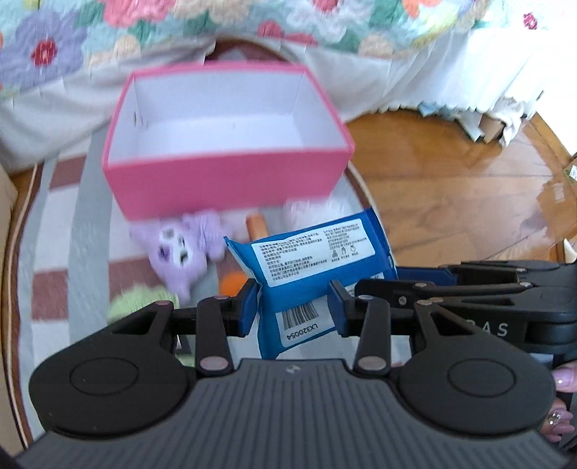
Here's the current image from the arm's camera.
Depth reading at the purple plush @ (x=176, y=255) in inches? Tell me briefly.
The purple plush @ (x=176, y=255) sits about 10.4 inches away.

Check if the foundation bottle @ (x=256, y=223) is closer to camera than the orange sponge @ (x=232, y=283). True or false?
False

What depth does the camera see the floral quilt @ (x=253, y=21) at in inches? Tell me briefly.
Close to 13.5 inches.

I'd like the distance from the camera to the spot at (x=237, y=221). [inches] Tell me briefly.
Its depth is about 13.6 inches.

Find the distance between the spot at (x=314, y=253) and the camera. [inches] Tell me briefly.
Close to 6.7 inches.

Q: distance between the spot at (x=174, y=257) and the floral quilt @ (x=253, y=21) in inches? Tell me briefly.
~14.8 inches

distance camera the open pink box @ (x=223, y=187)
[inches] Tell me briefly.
I'd estimate 11.8 inches.

